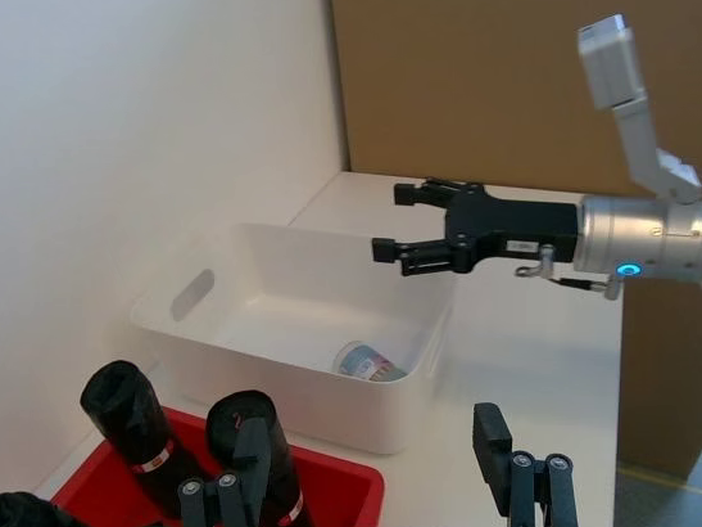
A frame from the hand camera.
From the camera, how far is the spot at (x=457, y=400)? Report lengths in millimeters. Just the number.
512
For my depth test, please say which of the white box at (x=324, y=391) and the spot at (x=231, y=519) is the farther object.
white box at (x=324, y=391)
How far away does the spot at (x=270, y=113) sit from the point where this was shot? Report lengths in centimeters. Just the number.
74.1
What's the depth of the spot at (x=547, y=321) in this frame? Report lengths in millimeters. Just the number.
588
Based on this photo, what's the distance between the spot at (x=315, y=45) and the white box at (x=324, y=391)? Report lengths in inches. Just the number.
24.2
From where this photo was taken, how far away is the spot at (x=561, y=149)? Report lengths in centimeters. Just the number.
77.5
